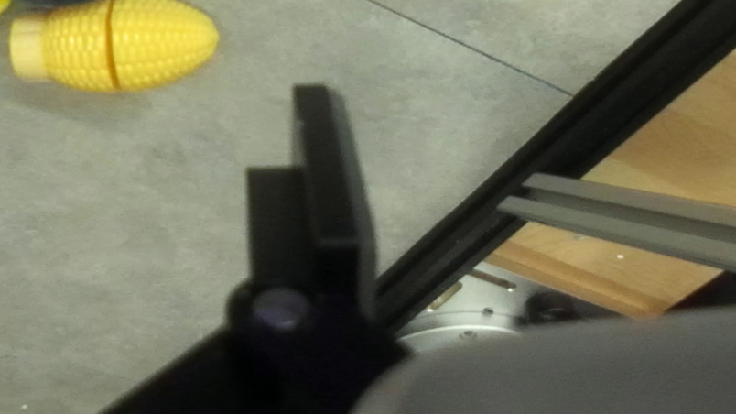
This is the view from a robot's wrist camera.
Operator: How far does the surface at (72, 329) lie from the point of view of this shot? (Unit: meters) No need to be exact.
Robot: 0.54
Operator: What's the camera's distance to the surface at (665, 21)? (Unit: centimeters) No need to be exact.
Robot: 40
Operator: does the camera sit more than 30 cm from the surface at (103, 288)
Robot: Yes
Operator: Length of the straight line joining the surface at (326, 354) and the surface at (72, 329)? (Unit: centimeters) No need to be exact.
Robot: 47
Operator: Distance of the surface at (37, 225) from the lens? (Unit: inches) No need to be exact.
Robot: 19
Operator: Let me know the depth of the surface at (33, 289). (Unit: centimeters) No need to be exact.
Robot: 51
